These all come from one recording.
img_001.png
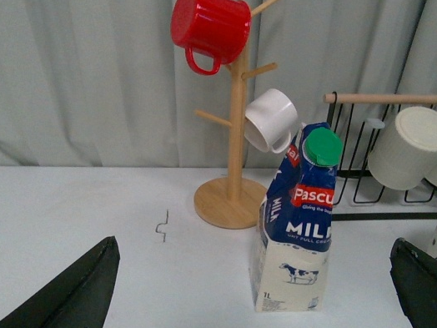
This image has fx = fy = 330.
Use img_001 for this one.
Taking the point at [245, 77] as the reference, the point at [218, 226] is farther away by 7.4cm.
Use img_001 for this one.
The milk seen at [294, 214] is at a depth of 28.9cm.
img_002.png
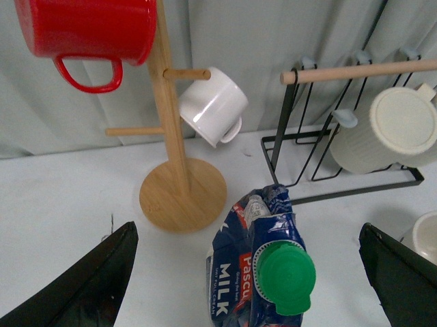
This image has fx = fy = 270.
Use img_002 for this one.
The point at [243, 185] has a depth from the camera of 41.9cm.
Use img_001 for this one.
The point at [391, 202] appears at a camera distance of 54.5cm.
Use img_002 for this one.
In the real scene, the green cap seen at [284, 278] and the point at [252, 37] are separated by 27.3cm, point to point.
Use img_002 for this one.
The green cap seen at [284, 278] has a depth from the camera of 13.4cm.
